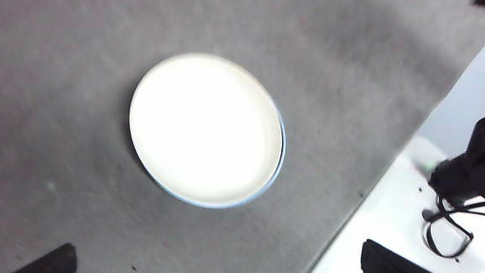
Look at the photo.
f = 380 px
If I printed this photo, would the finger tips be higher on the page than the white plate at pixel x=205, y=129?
No.
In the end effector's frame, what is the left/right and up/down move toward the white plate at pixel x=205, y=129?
It's 2.2 cm left and 7.2 cm down in the gripper's frame.
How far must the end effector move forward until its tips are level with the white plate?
Looks like 39.1 cm.
